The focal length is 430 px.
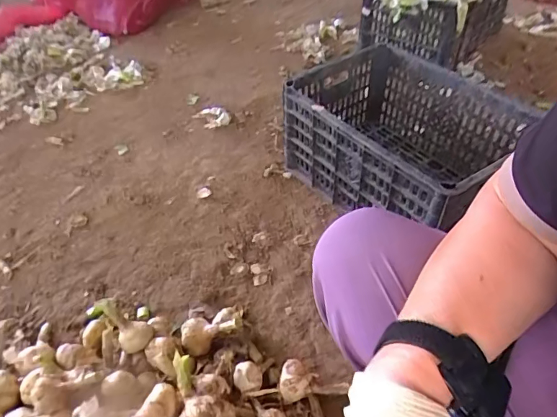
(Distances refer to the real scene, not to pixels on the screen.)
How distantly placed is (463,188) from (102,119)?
3.079ft

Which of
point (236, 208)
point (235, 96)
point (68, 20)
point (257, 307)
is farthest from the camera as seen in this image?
point (68, 20)

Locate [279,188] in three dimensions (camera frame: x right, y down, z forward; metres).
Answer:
(0.003, -0.046, 0.974)

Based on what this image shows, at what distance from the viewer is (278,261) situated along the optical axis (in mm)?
824

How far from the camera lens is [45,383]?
1.873 ft

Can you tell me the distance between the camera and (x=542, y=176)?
0.293 meters

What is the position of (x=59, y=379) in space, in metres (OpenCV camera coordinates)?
(-0.310, 0.242, 0.586)

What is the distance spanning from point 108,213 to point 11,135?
19.10 inches

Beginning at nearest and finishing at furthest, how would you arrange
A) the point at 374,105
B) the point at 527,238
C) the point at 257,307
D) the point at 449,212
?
1. the point at 527,238
2. the point at 449,212
3. the point at 257,307
4. the point at 374,105

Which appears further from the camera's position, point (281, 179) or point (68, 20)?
point (68, 20)

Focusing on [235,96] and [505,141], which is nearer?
[505,141]

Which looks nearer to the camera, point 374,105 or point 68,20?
point 374,105

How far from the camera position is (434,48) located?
1.214m

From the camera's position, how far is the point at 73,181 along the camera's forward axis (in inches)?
39.13

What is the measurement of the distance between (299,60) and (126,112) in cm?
59.8

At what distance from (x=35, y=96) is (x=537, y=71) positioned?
1.475m

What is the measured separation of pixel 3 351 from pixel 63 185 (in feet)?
1.414

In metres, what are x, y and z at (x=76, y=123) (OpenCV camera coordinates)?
(-0.557, -0.235, 1.157)

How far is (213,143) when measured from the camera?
109.2 centimetres

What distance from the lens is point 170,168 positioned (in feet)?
3.336

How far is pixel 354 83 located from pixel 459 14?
0.370 m

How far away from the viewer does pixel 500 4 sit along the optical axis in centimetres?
136.0

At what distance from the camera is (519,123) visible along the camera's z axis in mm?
785
